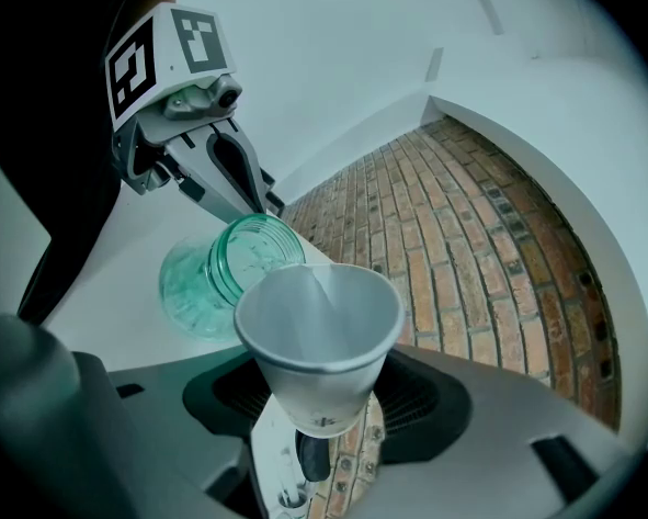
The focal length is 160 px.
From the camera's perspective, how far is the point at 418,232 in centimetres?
46.7

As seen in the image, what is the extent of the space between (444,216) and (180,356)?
684 millimetres

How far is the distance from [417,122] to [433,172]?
53.5 cm

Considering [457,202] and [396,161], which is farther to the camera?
[396,161]

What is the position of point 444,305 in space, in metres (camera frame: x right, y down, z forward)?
(0.278, 0.105, 0.325)

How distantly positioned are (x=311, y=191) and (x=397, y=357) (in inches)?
51.53

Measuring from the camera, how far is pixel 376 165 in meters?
0.826

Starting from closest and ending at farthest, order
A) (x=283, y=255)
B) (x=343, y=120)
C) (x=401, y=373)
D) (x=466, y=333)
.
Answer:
(x=401, y=373), (x=283, y=255), (x=466, y=333), (x=343, y=120)

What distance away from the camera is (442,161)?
52.9 cm

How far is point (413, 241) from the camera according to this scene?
462 millimetres

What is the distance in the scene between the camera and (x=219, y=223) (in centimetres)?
30.0

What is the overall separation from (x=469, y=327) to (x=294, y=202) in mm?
1397

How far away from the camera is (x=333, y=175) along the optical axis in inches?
44.49

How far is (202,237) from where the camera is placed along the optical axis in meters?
0.266

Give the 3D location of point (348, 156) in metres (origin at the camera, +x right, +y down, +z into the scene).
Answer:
(0.167, -0.708, 1.025)

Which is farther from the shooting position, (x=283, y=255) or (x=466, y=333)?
(x=466, y=333)

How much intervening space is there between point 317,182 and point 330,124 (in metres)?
0.435

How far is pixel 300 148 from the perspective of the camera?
1128 mm

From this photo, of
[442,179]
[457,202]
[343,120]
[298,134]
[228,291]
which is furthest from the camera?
[298,134]

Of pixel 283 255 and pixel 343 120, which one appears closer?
pixel 283 255

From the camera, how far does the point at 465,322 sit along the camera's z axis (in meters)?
0.278

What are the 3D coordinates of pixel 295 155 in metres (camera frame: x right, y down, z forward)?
(-0.223, -0.828, 1.177)

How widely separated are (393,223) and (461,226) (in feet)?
0.726
